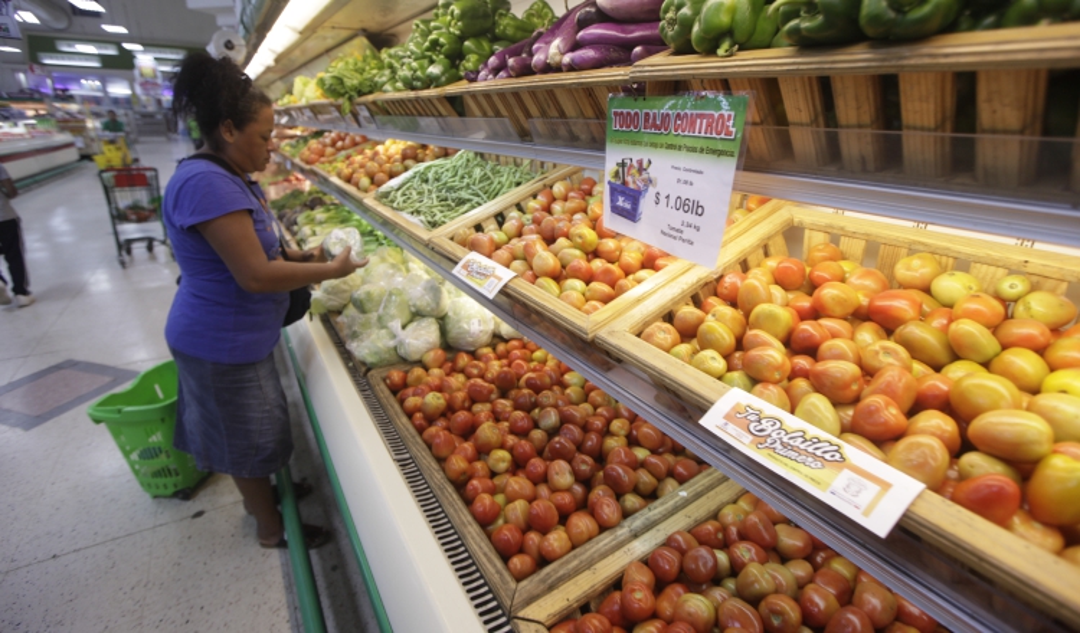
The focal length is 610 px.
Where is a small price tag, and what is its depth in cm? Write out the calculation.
Position in the image: (815, 461)
Endpoints: (714, 406), (905, 509)
Size in the image = sqrt((905 - 714)^2 + (509 - 406)^2) = 217 px
Actual size: about 20.1 cm
Depth = focal length * actual size / size in the image = 610 * 20.1 / 217 = 56.5 cm
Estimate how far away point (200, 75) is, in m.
1.24
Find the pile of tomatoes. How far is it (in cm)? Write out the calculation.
Position in the image: (536, 448)
Endpoints: (389, 373), (648, 502)
Size in the image = sqrt((648 - 389)^2 + (502 - 373)^2) = 289 px
Actual size: about 57.8 cm
Depth = focal length * actual size / size in the image = 610 * 57.8 / 289 = 122.0 cm
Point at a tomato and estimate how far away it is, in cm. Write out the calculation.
Position in the image: (1011, 435)
Endpoints: (968, 429), (1053, 442)
Size in the image = sqrt((1053 - 968)^2 + (442 - 429)^2) = 86 px
Actual size: about 7.7 cm
Depth = focal length * actual size / size in the image = 610 * 7.7 / 86 = 54.6 cm
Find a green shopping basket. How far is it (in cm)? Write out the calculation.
Position in the image: (150, 432)
Endpoints: (131, 384), (176, 497)
Size in the image = sqrt((176 - 131)^2 + (497 - 384)^2) = 122 px
Actual size: about 34.2 cm
Depth = focal length * actual size / size in the image = 610 * 34.2 / 122 = 171.0 cm
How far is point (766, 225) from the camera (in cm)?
99.0
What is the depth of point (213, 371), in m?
1.40
